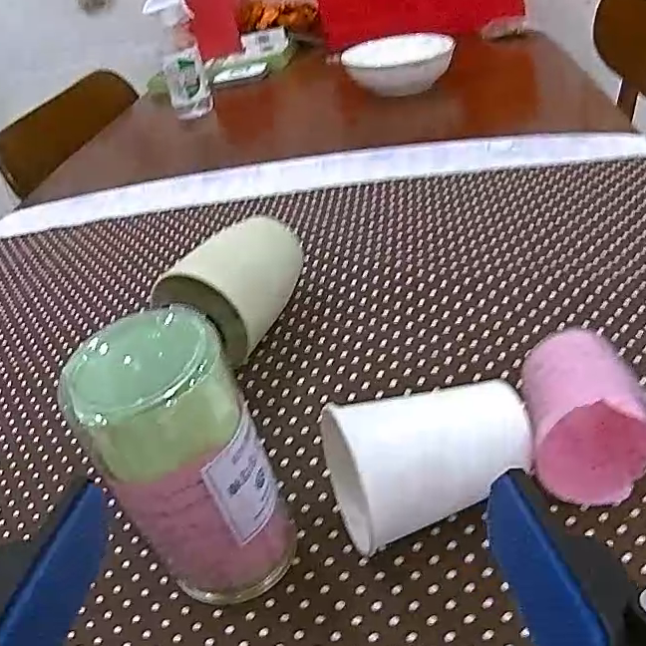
Input: In pixel coordinates, is x of the white paper cup at pixel (407, 463) minus x of the beige cup at pixel (241, 278) negative or positive?
1: positive
2: negative
Output: 1: positive
Input: From the camera's spot, on which side of the pink cup at pixel (595, 422) should I tell someone to look for the white paper cup at pixel (407, 463), left or right?
1: right
2: left
Output: 2: left
Input: Suppose a lens blur is added that grows stronger with distance from the camera. Which of the beige cup at pixel (241, 278) or the white paper cup at pixel (407, 463) would be more blurred?
1: the white paper cup
2: the beige cup
Output: 2: the beige cup
